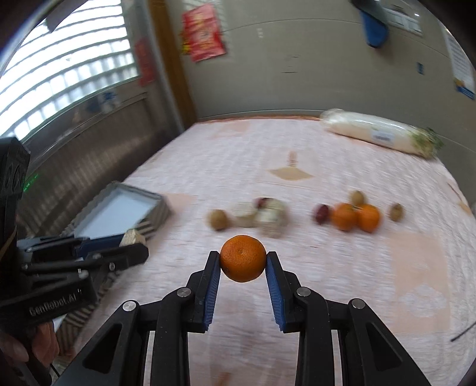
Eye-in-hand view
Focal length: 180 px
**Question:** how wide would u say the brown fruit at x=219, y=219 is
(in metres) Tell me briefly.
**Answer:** Around 0.026 metres across.

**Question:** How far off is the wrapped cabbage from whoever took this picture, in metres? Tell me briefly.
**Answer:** Approximately 0.301 metres.

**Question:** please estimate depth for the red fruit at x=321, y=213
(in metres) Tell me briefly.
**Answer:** Around 0.209 metres.

